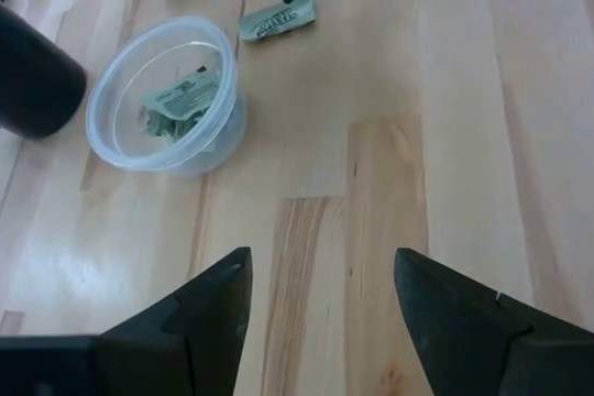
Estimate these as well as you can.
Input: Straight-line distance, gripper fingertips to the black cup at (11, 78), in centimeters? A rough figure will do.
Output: 30 centimeters
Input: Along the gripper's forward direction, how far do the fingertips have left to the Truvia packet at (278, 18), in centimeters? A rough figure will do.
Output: 20 centimeters
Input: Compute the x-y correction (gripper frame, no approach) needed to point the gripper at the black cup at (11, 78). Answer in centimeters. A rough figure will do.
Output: left 23 centimeters; up 5 centimeters
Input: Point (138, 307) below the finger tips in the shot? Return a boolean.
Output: true
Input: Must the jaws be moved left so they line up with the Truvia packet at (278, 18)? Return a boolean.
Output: true
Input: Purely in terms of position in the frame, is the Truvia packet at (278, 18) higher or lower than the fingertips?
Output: higher
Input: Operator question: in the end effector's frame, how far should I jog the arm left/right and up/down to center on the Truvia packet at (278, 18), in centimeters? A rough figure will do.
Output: left 2 centimeters; up 9 centimeters
